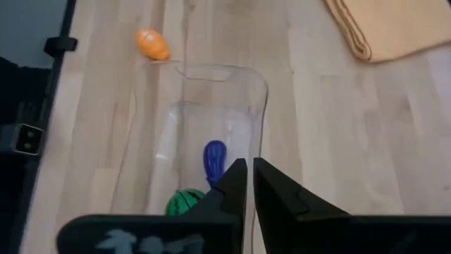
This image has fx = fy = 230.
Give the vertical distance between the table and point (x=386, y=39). 0.017 m
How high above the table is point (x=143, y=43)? 0.023 m
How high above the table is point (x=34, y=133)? 0.020 m
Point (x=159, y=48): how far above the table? 0.020 m
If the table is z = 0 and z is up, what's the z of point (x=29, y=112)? 0.023 m
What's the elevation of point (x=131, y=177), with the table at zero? 0.000 m
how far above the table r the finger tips 0.215 m
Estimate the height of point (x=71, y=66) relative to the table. 0.000 m
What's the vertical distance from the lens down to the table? 0.326 m
